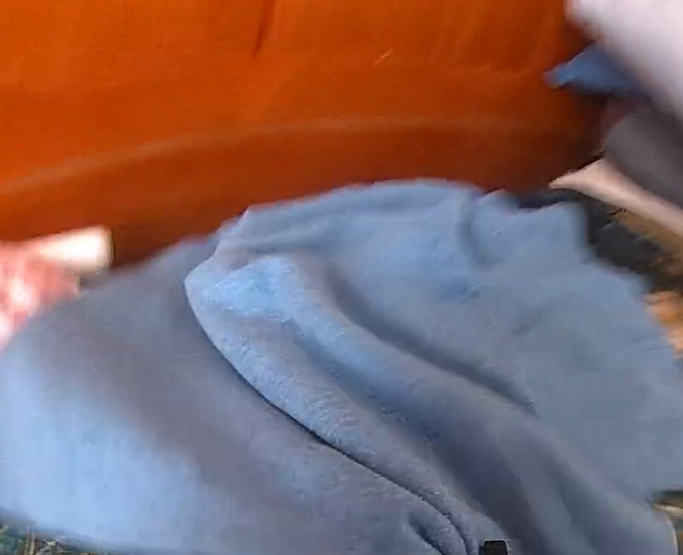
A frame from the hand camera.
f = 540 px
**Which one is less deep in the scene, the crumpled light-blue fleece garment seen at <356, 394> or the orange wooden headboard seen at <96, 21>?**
The crumpled light-blue fleece garment

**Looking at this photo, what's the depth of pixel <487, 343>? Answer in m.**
0.194 metres

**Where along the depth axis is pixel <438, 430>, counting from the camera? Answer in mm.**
155 millimetres

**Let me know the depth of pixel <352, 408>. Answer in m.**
0.152 metres

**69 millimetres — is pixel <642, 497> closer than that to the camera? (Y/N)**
N

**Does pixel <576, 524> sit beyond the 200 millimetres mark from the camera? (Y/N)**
N

